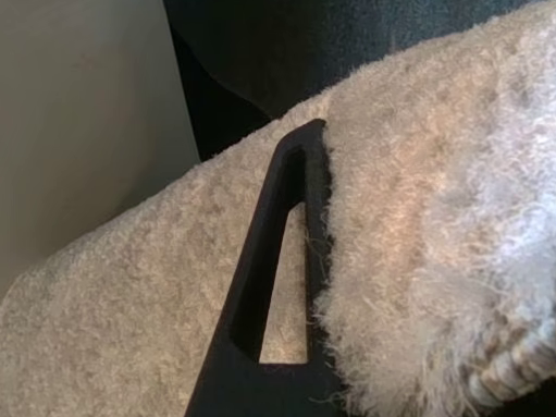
the point at (101, 56) z distance from camera ... 256 mm
the point at (91, 26) z distance from camera ... 246 mm
the point at (144, 169) z distance from camera ... 302 mm
the point at (270, 80) z distance from camera ... 520 mm
the point at (258, 41) z distance from camera ... 504 mm
